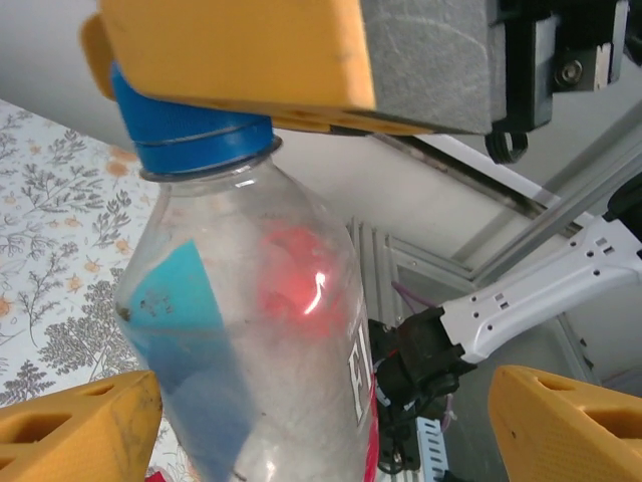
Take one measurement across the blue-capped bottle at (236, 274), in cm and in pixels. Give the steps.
Real size ~ 5.2 cm
Edge pixels: (123, 276), (358, 273)
Apparent size = sqrt((358 - 123)**2 + (276 - 273)**2) = 235 px
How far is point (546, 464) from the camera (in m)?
0.07
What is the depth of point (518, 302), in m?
0.39
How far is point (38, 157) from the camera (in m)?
0.51
